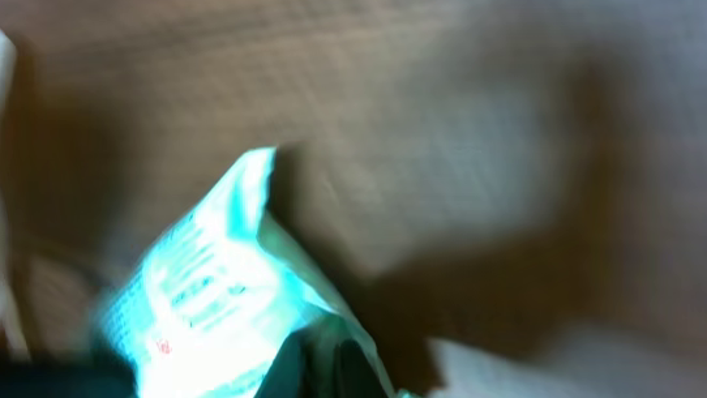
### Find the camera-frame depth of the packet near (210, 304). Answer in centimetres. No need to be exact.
roughly 11 cm

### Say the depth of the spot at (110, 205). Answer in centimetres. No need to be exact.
roughly 14 cm

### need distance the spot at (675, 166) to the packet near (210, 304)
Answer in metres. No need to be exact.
roughly 0.11 m

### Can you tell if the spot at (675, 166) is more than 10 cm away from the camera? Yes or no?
no

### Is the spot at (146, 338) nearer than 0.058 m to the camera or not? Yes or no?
no

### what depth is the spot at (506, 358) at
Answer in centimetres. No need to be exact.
roughly 9 cm

